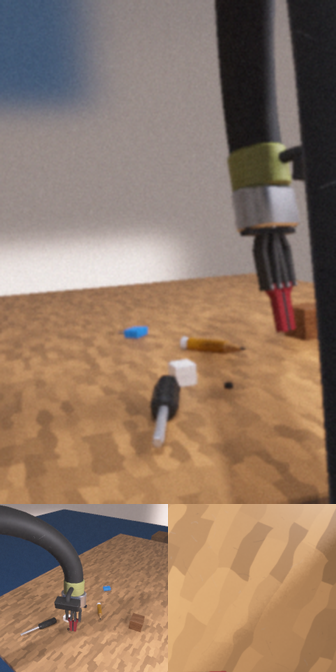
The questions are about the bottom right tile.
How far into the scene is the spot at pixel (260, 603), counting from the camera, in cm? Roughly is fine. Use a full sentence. From the viewpoint of this photo, the spot at pixel (260, 603) is 22 cm away.
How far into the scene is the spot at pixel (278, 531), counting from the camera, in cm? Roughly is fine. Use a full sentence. From the viewpoint of this photo, the spot at pixel (278, 531) is 22 cm away.
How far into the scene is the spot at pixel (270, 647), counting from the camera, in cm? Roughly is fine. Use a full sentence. From the viewpoint of this photo, the spot at pixel (270, 647) is 22 cm away.
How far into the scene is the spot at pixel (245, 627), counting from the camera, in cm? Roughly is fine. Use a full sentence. From the viewpoint of this photo, the spot at pixel (245, 627) is 22 cm away.
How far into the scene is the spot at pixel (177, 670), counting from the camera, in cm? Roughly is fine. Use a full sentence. From the viewpoint of this photo, the spot at pixel (177, 670) is 21 cm away.
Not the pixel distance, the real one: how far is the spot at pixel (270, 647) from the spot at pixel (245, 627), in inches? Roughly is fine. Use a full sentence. The actual distance between the spot at pixel (270, 647) and the spot at pixel (245, 627) is close to 1 in.
